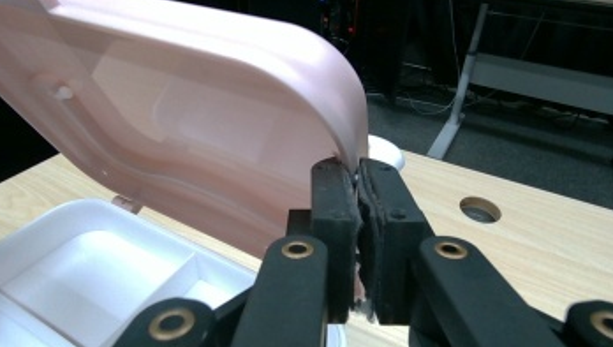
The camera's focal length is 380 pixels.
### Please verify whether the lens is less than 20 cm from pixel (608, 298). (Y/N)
N.

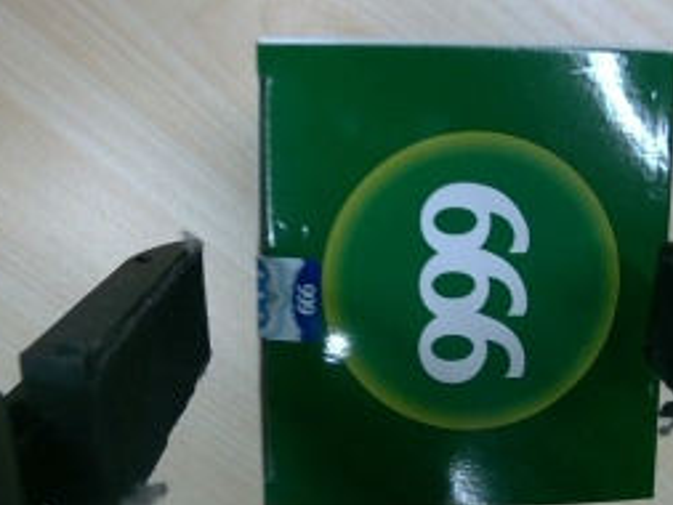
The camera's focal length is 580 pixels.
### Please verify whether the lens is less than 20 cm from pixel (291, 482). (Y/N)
Y.

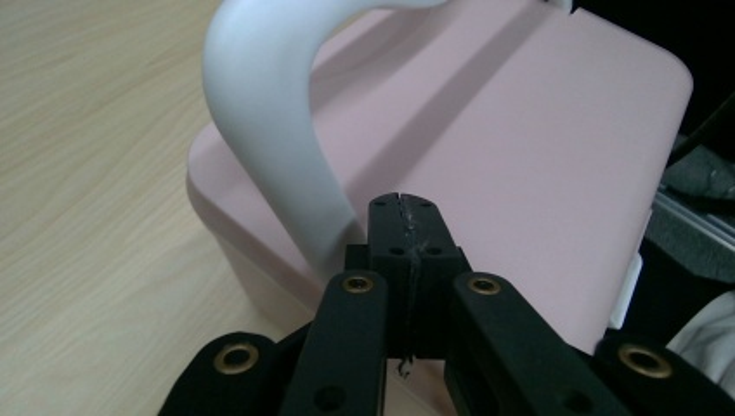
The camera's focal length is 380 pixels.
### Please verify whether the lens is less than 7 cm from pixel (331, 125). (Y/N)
N.

